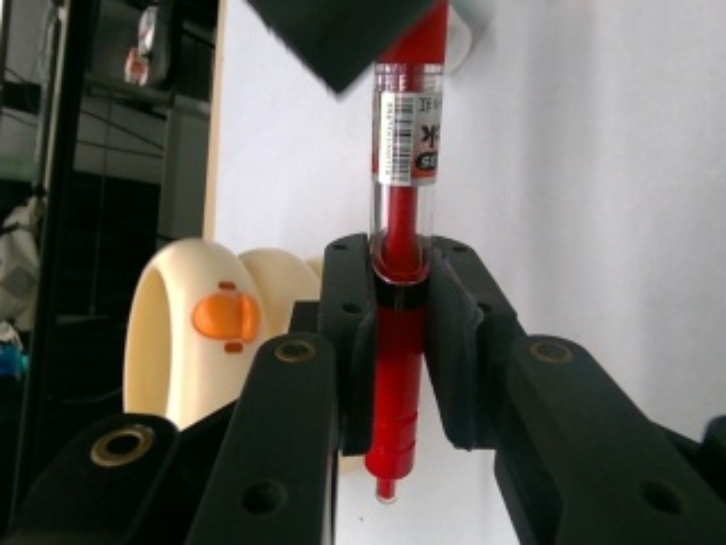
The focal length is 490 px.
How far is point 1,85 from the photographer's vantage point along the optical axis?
1300 mm

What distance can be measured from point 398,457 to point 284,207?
9.53 inches

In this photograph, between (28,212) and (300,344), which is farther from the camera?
(28,212)

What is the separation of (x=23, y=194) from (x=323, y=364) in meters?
1.640

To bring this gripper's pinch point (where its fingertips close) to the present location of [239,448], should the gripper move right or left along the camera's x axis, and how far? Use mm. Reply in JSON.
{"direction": "left", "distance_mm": 23}

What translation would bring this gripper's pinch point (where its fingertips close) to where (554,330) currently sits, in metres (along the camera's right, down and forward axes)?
(0.052, 0.011, 0.045)

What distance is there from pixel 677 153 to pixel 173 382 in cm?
16.6

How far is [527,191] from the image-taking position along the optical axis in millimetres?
172

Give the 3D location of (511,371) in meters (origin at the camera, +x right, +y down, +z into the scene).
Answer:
(0.022, 0.014, 0.072)

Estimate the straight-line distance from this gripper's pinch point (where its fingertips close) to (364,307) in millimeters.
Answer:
31

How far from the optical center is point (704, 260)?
12.6 cm

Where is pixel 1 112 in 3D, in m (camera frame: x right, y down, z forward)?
(-0.965, -0.427, 1.304)

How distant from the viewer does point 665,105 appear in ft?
0.450

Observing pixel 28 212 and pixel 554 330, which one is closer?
pixel 554 330

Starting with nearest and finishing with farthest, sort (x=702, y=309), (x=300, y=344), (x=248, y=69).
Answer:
(x=300, y=344), (x=702, y=309), (x=248, y=69)

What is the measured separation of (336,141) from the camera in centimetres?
27.9

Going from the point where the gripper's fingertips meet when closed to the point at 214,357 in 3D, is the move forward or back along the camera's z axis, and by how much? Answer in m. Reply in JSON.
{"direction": "forward", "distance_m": 0.047}

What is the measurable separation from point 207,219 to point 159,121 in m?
1.557

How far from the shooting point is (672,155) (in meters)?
0.134

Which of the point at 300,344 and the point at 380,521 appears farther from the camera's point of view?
the point at 380,521

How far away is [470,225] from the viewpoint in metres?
0.192

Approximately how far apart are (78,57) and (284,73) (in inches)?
37.95

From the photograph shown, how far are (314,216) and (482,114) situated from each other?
127mm

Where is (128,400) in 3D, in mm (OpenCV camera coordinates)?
(-105, 58, 220)

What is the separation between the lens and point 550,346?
0.075 m

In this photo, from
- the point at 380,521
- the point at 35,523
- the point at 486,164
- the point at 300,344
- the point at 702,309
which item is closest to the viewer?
the point at 35,523

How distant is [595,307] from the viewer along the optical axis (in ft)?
0.487
